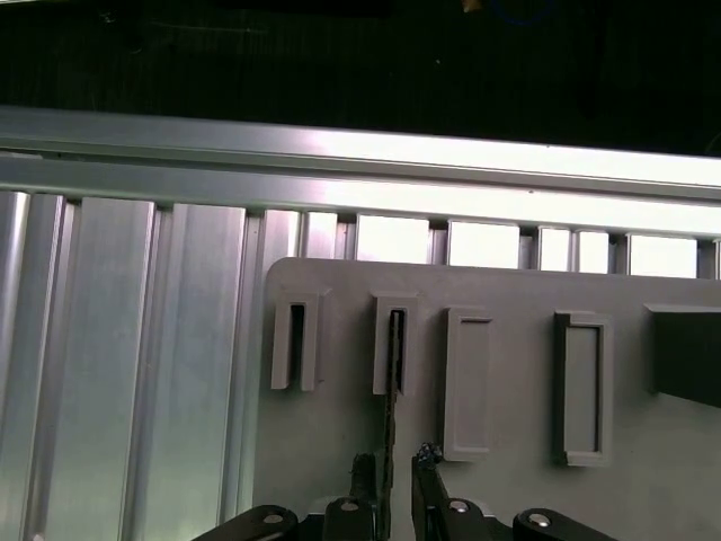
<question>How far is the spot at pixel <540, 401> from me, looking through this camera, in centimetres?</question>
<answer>Close to 18.1 cm.</answer>
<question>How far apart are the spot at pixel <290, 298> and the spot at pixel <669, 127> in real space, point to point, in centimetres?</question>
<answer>Approximately 117.5 cm.</answer>
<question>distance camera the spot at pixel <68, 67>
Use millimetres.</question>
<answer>971 mm or so.</answer>
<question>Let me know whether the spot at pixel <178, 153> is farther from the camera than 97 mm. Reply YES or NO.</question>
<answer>YES.</answer>
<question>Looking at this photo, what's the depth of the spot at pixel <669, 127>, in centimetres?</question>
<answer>Roughly 101.0 cm from the viewpoint.</answer>
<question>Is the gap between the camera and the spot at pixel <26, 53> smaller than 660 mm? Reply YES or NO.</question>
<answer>NO.</answer>
